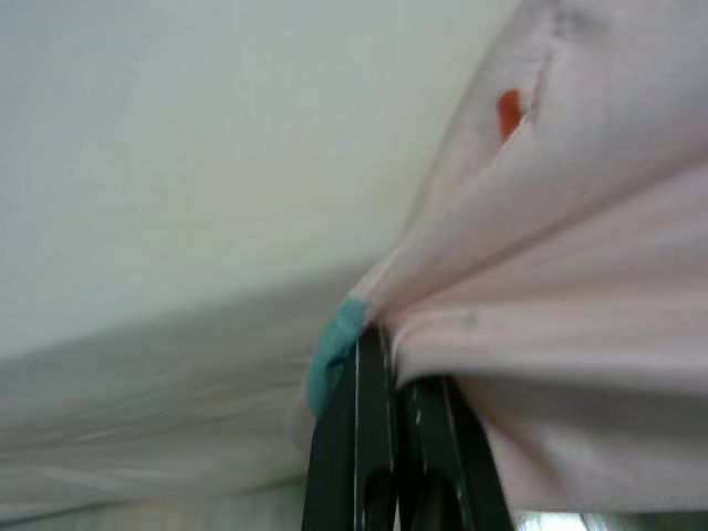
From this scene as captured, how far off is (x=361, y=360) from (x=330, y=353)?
0.042 ft

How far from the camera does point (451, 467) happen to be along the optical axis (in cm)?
6.7

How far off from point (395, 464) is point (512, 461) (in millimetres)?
40

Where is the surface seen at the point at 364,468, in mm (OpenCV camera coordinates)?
(1, 30, 66)

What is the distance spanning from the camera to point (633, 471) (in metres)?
0.10

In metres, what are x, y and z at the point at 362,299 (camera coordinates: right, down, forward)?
(0.001, 0.007, 0.095)

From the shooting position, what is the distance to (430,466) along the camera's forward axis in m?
0.07

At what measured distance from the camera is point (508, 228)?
0.09 metres

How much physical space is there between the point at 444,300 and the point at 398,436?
0.101 ft

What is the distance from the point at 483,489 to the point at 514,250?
0.05 meters

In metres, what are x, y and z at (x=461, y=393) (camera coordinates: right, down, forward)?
(0.018, 0.023, 0.080)

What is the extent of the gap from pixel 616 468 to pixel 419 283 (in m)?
0.06

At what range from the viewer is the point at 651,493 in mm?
96

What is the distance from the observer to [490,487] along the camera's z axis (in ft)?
0.21

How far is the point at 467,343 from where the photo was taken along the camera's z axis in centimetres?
8.4

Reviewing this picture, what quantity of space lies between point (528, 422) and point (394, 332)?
35mm

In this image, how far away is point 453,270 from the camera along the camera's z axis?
9.3cm

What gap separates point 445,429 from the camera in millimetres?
72
